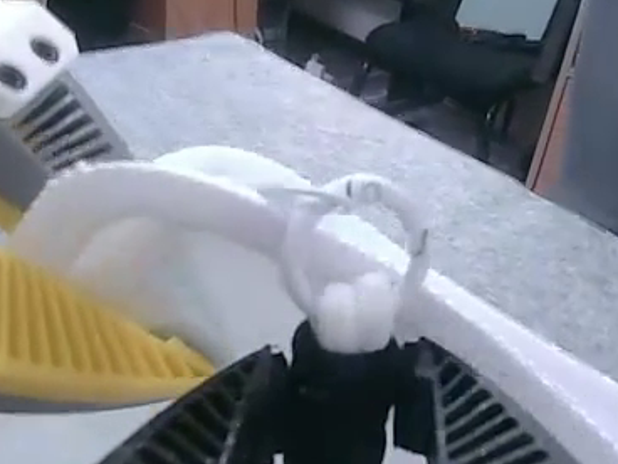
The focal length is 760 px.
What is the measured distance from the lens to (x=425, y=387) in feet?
0.377

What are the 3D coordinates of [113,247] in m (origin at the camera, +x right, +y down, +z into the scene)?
(-0.040, 0.003, 0.158)

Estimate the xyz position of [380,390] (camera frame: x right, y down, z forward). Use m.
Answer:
(0.012, 0.026, 0.123)

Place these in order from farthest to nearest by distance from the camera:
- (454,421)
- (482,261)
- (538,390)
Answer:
(482,261), (538,390), (454,421)

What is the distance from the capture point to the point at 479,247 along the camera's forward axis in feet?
1.564

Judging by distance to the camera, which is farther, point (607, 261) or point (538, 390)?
point (607, 261)

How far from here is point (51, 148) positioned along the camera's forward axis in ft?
0.590

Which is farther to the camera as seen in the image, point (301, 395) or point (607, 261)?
point (607, 261)

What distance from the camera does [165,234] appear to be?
15.8 centimetres

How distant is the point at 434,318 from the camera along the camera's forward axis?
0.146 m

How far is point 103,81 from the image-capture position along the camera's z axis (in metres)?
0.661

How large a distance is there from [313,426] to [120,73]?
59.9 cm

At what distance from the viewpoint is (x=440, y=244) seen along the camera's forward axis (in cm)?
47.6

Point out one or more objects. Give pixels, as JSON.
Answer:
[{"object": "black office chair", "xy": [499, 7]}]

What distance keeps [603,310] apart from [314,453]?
357 millimetres

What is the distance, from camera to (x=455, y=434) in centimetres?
10.2

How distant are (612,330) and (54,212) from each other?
35.5cm

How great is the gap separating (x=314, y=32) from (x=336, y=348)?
96.36 inches
